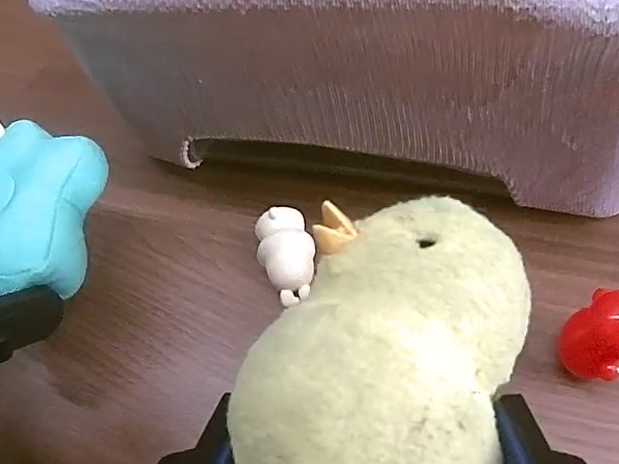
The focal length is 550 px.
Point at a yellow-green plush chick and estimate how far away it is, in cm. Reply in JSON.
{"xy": [389, 383], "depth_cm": 8.4}
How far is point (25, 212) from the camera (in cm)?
14.5
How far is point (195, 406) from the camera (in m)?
0.166
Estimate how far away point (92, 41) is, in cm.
15.0
